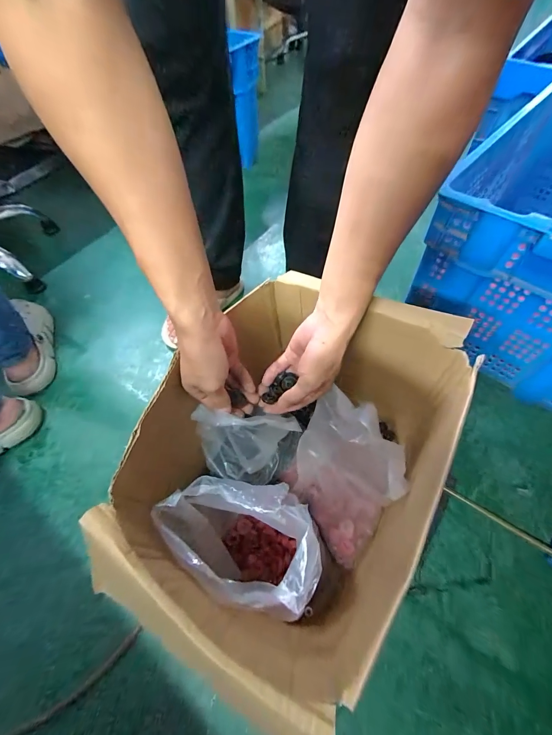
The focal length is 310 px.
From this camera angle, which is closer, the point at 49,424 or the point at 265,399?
the point at 265,399

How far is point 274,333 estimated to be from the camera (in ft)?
1.620

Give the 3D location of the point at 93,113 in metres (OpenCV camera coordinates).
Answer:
(-0.126, -0.175, 0.212)

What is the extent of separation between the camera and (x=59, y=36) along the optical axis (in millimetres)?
188

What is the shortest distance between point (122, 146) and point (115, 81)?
0.036 metres

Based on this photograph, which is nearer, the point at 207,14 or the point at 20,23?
the point at 20,23

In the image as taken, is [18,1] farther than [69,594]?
No

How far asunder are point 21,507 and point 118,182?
0.588 metres

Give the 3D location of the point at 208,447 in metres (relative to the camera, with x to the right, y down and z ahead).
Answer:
(-0.101, 0.119, 0.458)

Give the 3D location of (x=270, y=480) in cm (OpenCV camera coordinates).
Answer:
(-0.8, 17.0, 46.4)

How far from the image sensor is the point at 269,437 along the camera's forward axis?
1.352 ft

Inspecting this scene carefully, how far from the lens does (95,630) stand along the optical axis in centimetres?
43.3

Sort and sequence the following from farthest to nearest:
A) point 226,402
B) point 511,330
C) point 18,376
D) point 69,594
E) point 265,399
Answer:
point 18,376
point 511,330
point 69,594
point 265,399
point 226,402

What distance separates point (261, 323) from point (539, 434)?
52.7 centimetres

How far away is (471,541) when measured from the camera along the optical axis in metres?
0.478

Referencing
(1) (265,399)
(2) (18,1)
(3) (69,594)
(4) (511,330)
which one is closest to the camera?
(2) (18,1)

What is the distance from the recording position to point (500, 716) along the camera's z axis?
1.207 feet

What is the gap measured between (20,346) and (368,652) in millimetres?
741

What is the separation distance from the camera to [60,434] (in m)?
0.601

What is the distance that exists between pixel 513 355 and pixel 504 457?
182 millimetres

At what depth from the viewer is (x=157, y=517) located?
1.021 ft

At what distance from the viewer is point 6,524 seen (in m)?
0.525

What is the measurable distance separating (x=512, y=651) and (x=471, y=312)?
492mm
